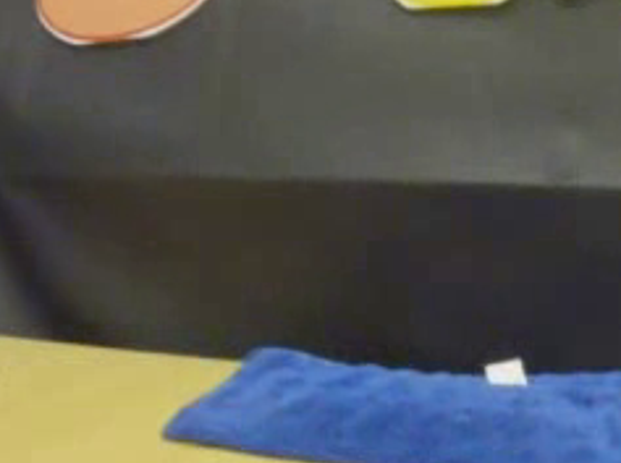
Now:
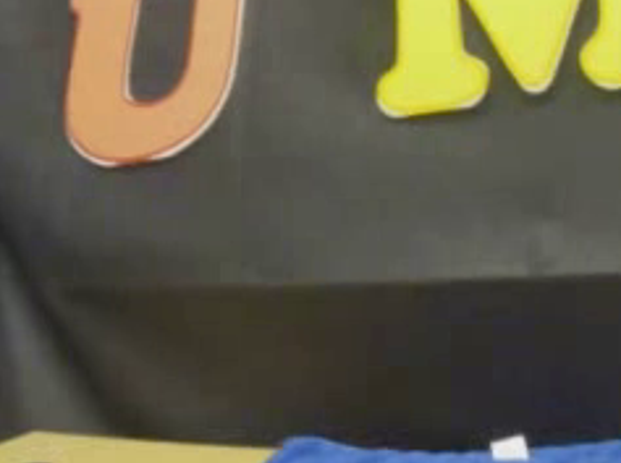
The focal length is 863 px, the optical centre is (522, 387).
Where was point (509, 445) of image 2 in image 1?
[506, 370]
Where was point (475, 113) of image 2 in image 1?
[502, 12]
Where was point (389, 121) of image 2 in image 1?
[404, 13]
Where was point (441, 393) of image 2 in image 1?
[428, 310]
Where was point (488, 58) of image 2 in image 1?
out of view
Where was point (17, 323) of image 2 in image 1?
out of view
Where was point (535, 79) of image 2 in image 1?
out of view
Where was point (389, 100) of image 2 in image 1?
out of view
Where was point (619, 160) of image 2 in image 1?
out of view
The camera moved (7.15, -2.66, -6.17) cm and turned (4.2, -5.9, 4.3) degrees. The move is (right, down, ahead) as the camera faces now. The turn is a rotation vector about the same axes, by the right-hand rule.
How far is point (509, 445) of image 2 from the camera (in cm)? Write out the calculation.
Match in image 1: (506, 370)
Lens distortion: too large to triangulate
Depth ~ 79.5 cm
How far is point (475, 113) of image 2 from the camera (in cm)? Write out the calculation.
Match in image 1: (502, 12)
Lens distortion: too large to triangulate
Depth ~ 77.8 cm
